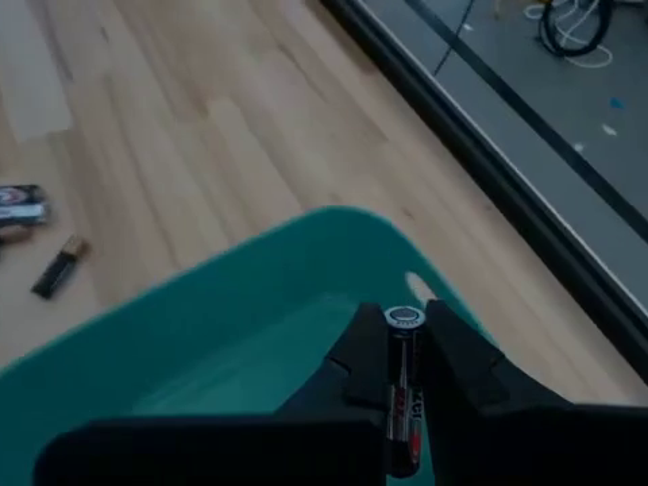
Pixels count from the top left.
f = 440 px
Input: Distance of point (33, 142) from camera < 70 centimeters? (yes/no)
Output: Yes.
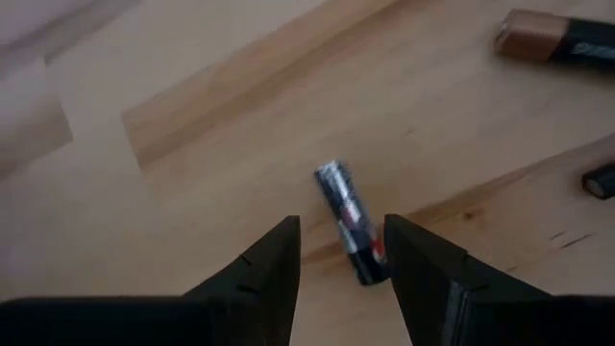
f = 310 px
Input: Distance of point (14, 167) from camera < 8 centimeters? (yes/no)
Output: No.
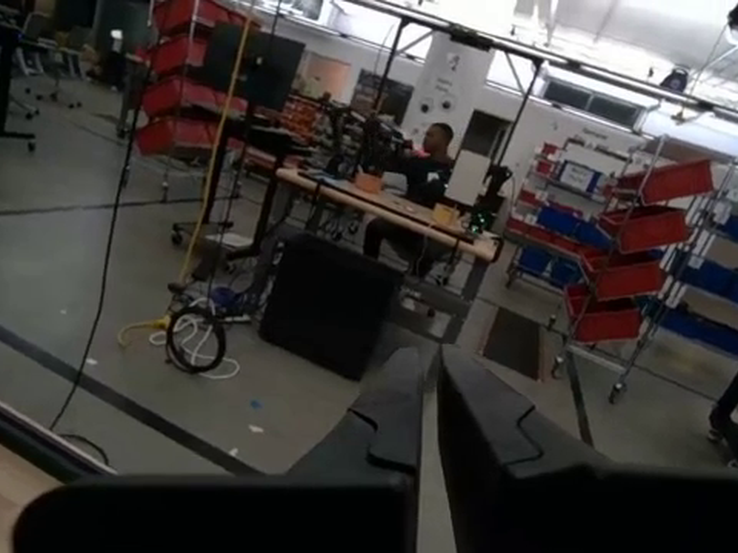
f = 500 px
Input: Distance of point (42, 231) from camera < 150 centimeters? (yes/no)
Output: No.
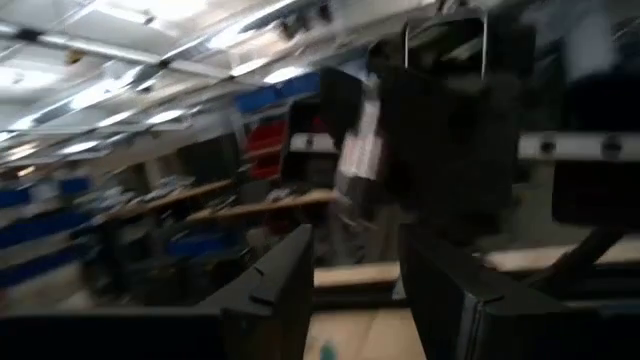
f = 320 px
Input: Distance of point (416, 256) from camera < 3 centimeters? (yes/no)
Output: No.
